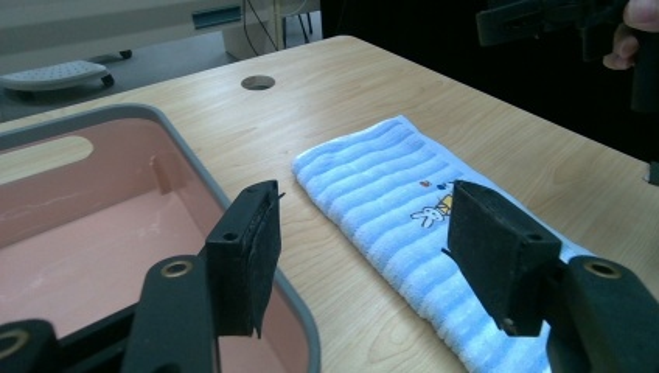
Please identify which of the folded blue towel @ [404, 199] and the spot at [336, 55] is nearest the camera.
The folded blue towel @ [404, 199], I think.

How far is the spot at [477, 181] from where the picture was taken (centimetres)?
It's about 32.5 cm away.

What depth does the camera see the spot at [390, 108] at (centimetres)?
About 45.1 cm from the camera.

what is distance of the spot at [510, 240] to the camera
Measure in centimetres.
The camera is 7.2 cm from the spot at [510, 240].

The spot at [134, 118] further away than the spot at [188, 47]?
no

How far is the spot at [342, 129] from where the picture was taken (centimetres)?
The spot at [342, 129] sits about 41.0 cm away.

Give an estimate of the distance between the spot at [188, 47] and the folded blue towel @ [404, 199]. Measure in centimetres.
It comes to 211.5 cm.

